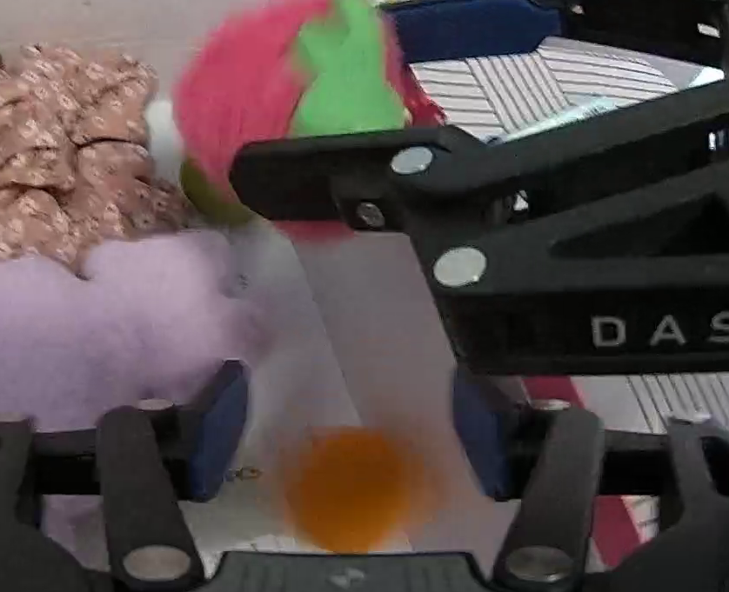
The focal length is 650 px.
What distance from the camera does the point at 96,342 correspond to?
159mm

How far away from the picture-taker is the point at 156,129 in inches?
10.34

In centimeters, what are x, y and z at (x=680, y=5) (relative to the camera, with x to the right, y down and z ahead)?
(7.1, -6.3, 12.2)

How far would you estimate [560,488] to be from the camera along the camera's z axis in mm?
80

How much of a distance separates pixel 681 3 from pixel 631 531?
0.117 metres

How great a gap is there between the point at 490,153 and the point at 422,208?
0.045 feet

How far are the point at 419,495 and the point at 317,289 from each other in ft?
0.287

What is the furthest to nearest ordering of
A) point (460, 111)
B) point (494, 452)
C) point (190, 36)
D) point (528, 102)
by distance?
point (528, 102) > point (460, 111) > point (190, 36) > point (494, 452)

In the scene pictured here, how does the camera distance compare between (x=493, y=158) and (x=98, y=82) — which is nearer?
(x=493, y=158)

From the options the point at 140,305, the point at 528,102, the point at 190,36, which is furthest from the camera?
the point at 528,102

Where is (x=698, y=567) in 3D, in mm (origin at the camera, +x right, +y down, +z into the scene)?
(35, 30, 58)

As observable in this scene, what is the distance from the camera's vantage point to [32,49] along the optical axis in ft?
0.676

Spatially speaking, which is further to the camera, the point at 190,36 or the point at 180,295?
the point at 190,36

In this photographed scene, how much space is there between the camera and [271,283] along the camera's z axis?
249mm

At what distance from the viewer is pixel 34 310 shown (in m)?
0.158

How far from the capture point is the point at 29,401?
0.473ft

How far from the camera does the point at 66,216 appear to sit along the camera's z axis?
0.202 metres

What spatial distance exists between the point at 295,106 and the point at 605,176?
6.8cm

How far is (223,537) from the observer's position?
7.43 inches

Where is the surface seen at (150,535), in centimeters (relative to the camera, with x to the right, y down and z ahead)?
(-2.4, 2.8, 6.9)

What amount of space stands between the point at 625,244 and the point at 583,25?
89 mm

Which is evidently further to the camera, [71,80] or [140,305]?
[71,80]

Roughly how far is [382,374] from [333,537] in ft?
0.187
